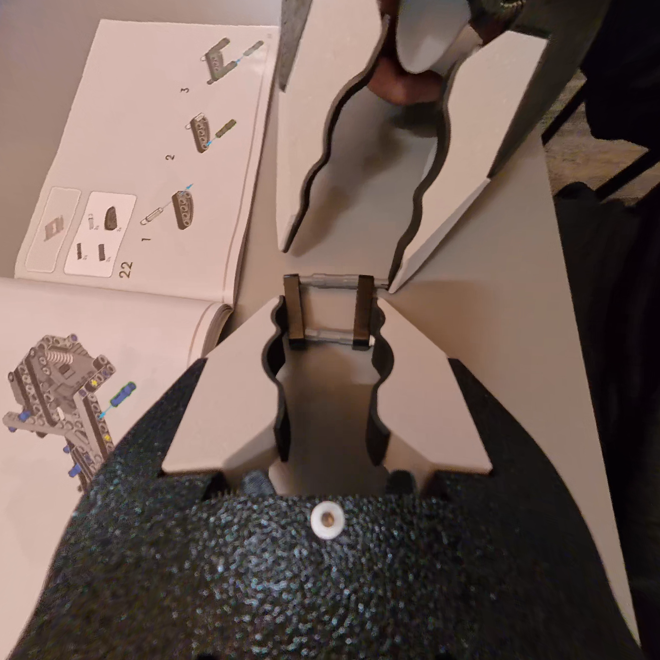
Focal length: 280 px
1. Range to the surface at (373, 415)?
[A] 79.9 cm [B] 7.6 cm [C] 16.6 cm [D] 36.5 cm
[B] 7.6 cm
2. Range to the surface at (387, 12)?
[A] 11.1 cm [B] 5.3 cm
[A] 11.1 cm
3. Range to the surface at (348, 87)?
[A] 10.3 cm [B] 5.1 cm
[A] 10.3 cm
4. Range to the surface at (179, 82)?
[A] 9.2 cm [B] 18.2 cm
[B] 18.2 cm
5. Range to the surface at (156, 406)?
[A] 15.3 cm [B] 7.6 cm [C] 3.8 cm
[B] 7.6 cm
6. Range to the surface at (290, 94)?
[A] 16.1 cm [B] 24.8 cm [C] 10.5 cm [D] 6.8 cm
[C] 10.5 cm
